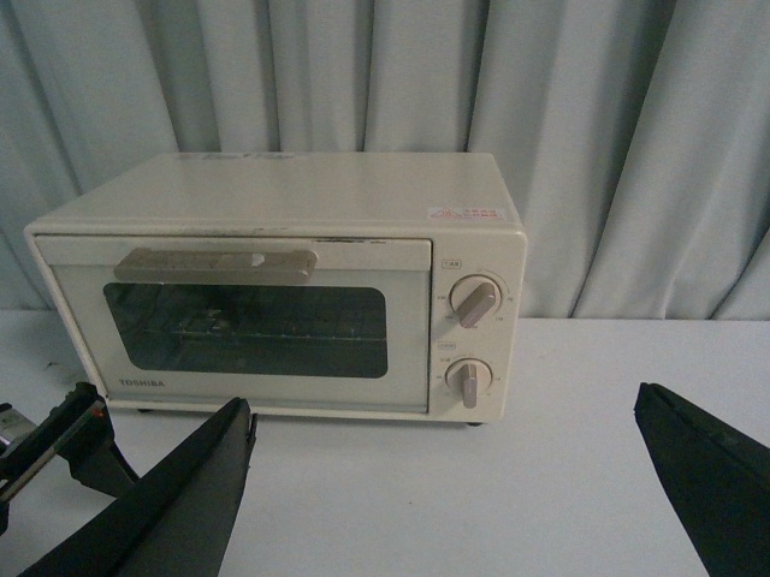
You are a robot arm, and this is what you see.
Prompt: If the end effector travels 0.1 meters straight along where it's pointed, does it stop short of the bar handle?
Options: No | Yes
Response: Yes

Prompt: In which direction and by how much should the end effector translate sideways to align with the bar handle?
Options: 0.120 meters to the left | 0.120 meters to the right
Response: 0.120 meters to the left

